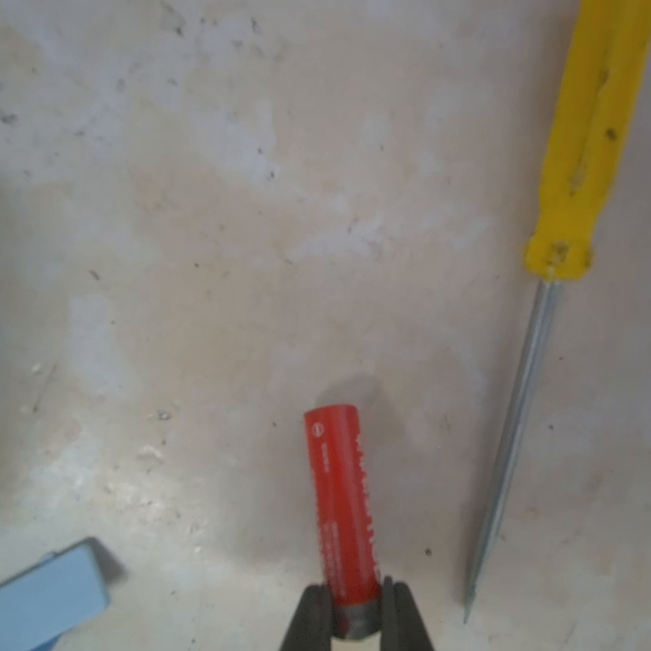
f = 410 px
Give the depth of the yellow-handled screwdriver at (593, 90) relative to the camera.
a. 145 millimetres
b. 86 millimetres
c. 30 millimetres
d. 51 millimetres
b
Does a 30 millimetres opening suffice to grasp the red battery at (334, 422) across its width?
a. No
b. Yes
b
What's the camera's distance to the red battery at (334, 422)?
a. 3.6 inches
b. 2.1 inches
a
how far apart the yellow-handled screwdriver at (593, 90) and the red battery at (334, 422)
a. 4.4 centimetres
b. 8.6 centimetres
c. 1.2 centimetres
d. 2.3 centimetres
b
